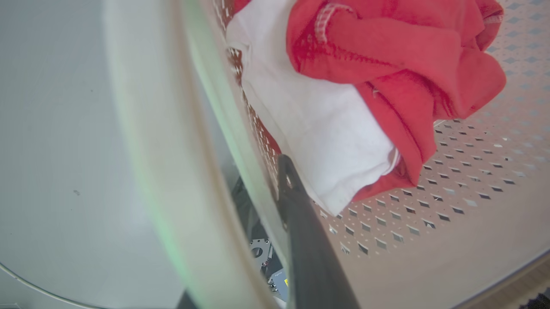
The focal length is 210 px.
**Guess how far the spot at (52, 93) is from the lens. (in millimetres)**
373 millimeters

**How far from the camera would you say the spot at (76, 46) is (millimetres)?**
358 millimeters

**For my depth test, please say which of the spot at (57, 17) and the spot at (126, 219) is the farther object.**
the spot at (126, 219)

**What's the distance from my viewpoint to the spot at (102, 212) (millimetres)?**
459 millimeters

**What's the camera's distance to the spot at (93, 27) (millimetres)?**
355 millimeters

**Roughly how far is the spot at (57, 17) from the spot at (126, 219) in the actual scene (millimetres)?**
407 millimeters

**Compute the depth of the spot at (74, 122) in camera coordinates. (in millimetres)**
396 millimeters

